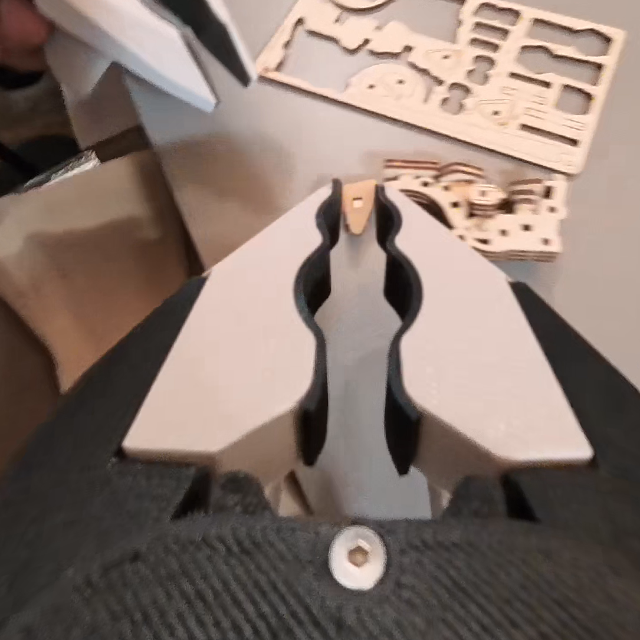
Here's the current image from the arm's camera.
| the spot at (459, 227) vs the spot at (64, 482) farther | The spot at (459, 227) |
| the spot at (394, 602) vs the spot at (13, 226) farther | The spot at (13, 226) |
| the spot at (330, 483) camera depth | 182 mm |
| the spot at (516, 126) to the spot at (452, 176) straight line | 50 mm |
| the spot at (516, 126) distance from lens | 199 mm |
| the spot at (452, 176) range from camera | 182 mm |
